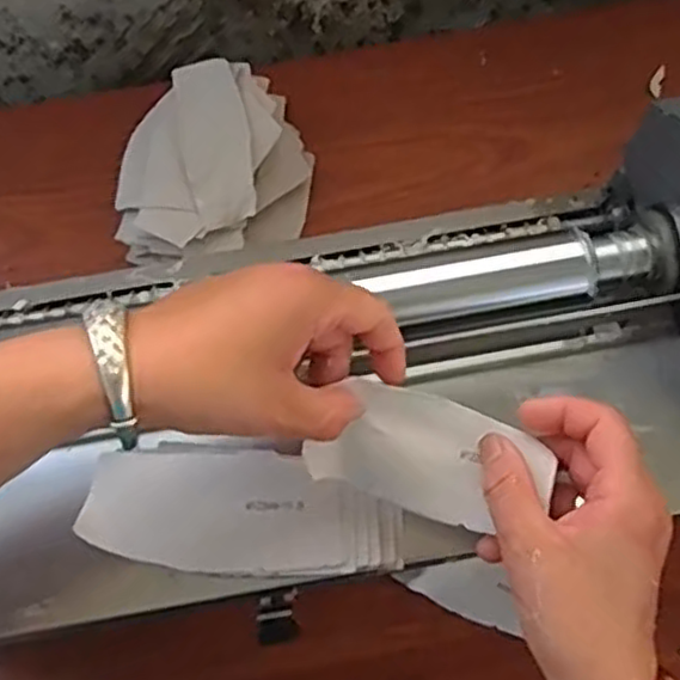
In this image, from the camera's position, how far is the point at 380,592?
1.919 feet

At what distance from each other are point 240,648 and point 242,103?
1.329 feet

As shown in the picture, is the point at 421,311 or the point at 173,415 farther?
the point at 421,311

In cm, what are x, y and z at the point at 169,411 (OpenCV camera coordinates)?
(-6.3, 2.6, 30.1)

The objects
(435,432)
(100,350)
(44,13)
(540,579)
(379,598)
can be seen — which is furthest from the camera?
(44,13)

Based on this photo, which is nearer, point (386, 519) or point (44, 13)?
point (386, 519)

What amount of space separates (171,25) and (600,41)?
41.1 centimetres

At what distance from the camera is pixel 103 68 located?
83.9cm

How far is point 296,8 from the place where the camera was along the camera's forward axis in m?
0.81

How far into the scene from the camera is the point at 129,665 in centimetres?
58.8

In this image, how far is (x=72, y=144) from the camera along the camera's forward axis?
71.0cm

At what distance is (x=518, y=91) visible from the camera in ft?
2.30

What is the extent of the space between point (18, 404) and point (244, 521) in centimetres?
14.9

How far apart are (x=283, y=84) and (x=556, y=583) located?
525 millimetres

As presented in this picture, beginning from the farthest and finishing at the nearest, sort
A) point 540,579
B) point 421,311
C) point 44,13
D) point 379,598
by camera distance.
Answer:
point 44,13
point 379,598
point 421,311
point 540,579

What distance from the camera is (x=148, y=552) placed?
15.97 inches

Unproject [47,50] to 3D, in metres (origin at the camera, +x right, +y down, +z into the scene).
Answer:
(-0.285, -0.282, 0.801)

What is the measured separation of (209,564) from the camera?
398 millimetres

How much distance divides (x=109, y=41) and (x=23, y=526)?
1.557ft

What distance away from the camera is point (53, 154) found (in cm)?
71.1

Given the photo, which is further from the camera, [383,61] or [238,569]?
[383,61]

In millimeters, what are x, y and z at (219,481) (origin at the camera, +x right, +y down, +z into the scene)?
(-61, 71, 413)

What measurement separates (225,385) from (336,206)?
392mm
